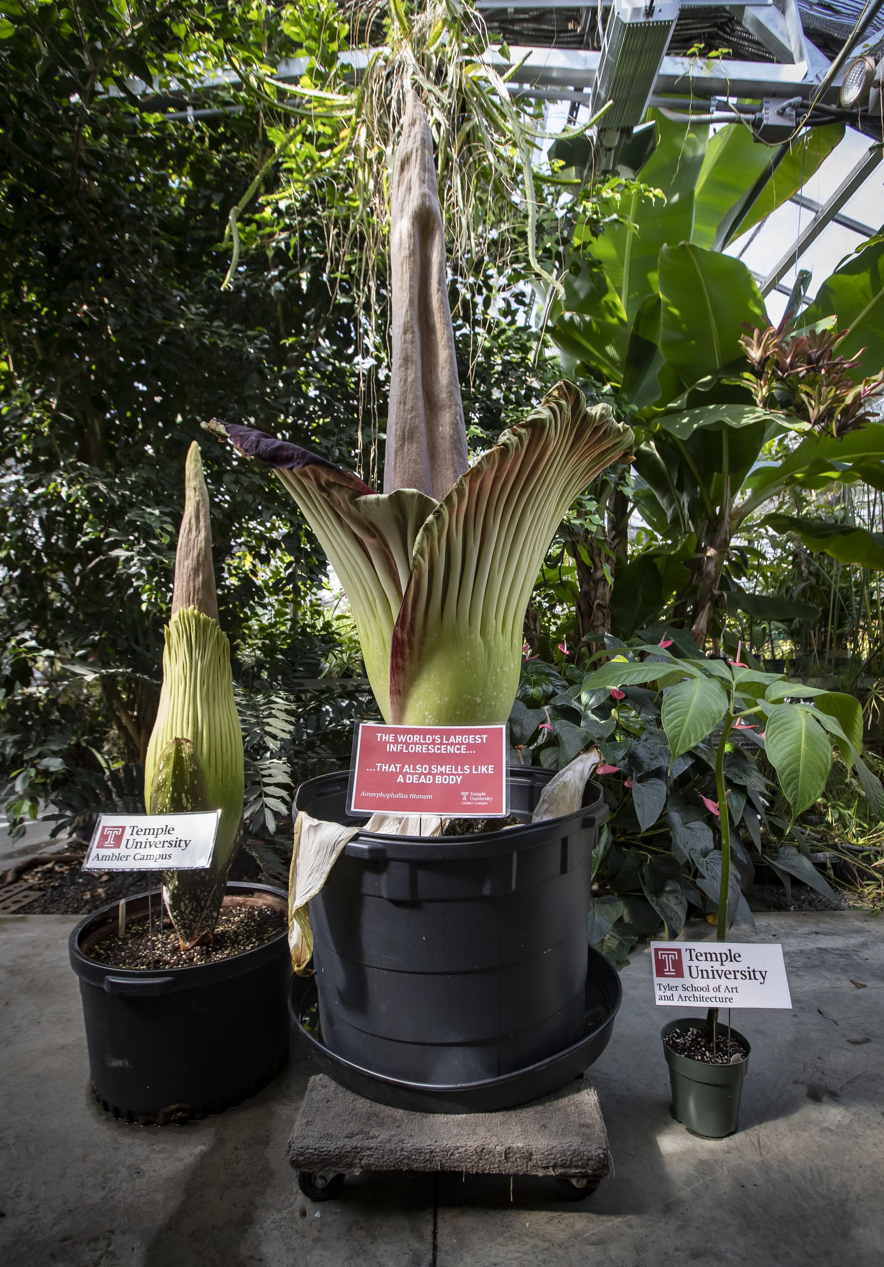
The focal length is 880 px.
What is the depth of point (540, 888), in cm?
147.5
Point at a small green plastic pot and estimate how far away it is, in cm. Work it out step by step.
Location: (704, 1086)
Edge pixels: (679, 1019), (723, 1138)
Size in the image = √((723 − 679)² + (1138 − 1019)²) = 127 px
Real size ≈ 23.5 cm
Depth = focal length × real size ÷ size in the image = 880 × 23.5 ÷ 127 = 162.8 cm
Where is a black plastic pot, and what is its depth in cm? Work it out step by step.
Location: (453, 941)
Edge pixels: (323, 1035), (605, 815)
Size in the image = √((605 − 323)² + (1035 − 815)²) = 358 px
Real size ≈ 58.9 cm
Depth = focal length × real size ÷ size in the image = 880 × 58.9 ÷ 358 = 144.8 cm
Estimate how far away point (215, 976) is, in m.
1.687
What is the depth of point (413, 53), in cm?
180.9
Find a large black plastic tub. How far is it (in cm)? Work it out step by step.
Location: (469, 1091)
Edge pixels: (317, 1068), (606, 1043)
Size in the image = √((606 − 317)² + (1068 − 1043)²) = 290 px
Real size ≈ 48.9 cm
Depth = focal length × real size ÷ size in the image = 880 × 48.9 ÷ 290 = 148.4 cm
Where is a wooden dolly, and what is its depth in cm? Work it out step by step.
Location: (449, 1141)
Edge pixels: (289, 1141), (606, 1141)
Size in the image = 606 − 289 = 317 px
Real size ≈ 50.2 cm
Depth = focal length × real size ÷ size in the image = 880 × 50.2 ÷ 317 = 139.4 cm
